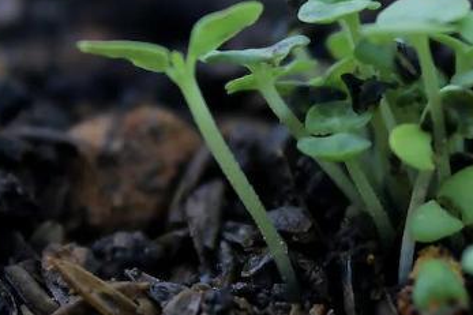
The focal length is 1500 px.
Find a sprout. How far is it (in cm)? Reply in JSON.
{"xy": [201, 111], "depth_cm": 14.2}
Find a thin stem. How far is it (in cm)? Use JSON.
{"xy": [237, 179], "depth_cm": 14.6}
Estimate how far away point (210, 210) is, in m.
0.169
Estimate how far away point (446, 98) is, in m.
0.144
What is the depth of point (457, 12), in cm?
13.4
